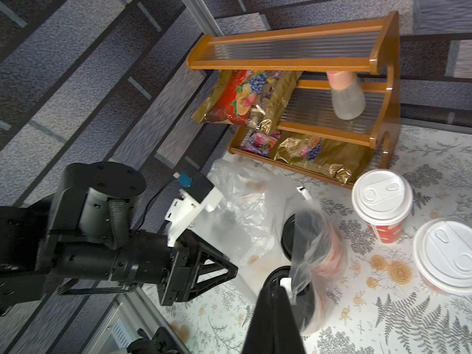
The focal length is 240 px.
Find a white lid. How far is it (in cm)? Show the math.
Pixel: (382, 191)
Opposite edges: (382, 169), (382, 225)
Apparent size = 225 - 169 = 56 px
Real size ≈ 8.4 cm
Distance = focal length × real size / apparent size = 240 × 8.4 / 56 = 36.0 cm
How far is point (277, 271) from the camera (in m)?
0.38
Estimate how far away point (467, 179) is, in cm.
49.0
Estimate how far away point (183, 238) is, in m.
0.31
